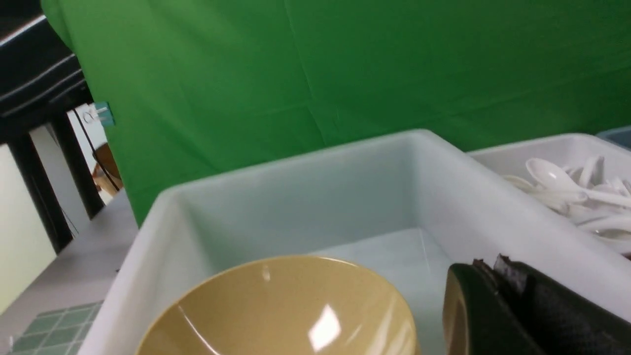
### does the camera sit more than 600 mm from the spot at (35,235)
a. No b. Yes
b

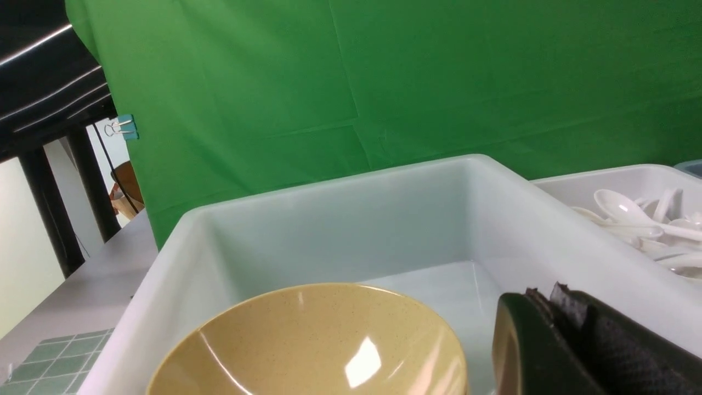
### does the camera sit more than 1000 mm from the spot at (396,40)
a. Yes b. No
b

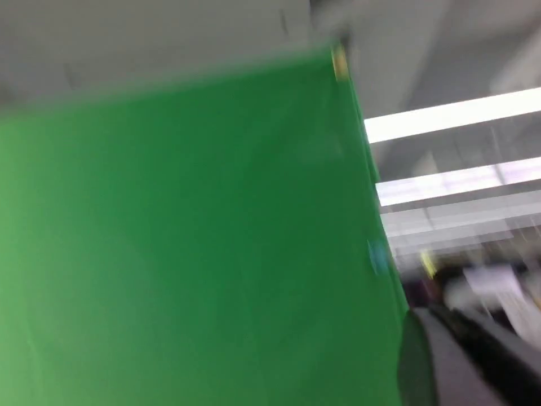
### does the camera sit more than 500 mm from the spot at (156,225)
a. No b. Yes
a

